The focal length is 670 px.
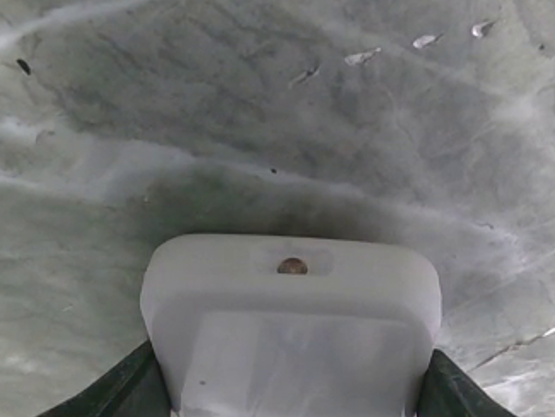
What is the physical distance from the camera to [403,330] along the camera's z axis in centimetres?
11.6

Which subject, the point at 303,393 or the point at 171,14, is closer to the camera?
the point at 171,14

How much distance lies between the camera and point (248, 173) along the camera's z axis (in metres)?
0.118

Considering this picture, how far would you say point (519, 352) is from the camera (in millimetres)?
179

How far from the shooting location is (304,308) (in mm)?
114

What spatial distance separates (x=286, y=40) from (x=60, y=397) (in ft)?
0.340

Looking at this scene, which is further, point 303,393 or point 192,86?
point 303,393

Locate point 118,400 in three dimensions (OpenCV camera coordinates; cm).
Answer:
(-2.5, 3.0, 10.4)

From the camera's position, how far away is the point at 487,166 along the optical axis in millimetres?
125

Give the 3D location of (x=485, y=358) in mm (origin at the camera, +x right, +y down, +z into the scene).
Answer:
(58, 41, 178)

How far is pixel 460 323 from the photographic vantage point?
16.4 cm

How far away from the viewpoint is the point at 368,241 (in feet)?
0.444

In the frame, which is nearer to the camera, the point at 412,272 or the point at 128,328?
the point at 412,272

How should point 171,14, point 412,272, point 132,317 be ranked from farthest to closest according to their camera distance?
point 132,317 → point 412,272 → point 171,14

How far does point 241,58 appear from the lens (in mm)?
102

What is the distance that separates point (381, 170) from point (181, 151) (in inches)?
1.41

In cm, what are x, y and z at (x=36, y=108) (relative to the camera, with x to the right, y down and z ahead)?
(-3.5, -1.4, 10.3)

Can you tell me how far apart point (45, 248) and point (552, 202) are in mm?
100

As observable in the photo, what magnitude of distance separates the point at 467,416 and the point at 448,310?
0.064m

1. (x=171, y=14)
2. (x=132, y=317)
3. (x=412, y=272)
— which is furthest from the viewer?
(x=132, y=317)

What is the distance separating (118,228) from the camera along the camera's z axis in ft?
0.401

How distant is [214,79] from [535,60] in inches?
2.07

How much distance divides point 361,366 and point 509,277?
0.050 metres
